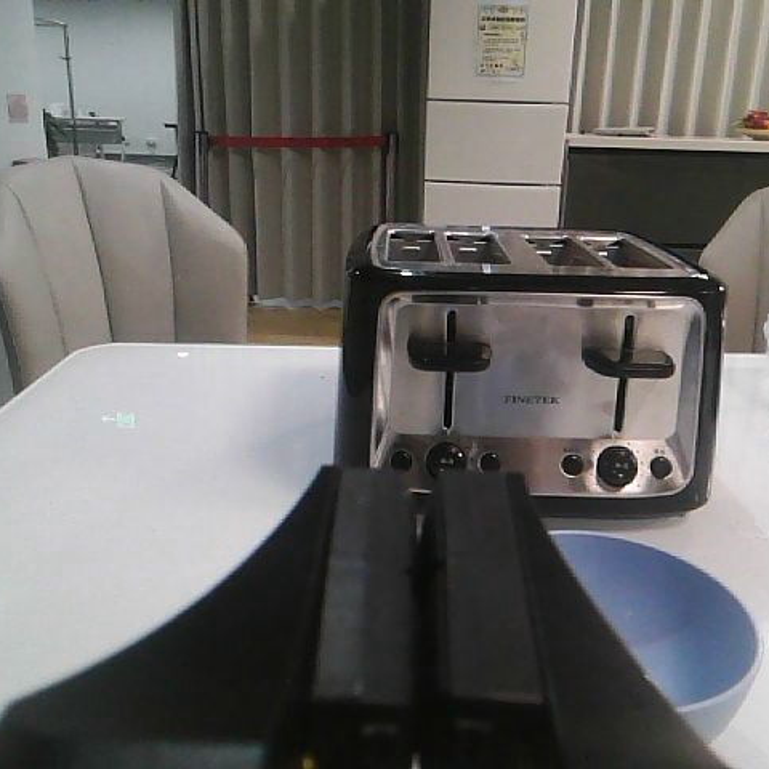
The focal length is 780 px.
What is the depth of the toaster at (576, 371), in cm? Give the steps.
True size ≈ 24.9 cm
Endpoints: (346, 359), (720, 380)
Apparent size = √((720 - 346)² + (380 - 359)²) = 375 px
Depth = focal length · true size / apparent size = 780 · 24.9 / 375 = 51.8 cm
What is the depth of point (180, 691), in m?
0.07
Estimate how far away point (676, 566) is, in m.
0.40
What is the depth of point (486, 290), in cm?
50.5
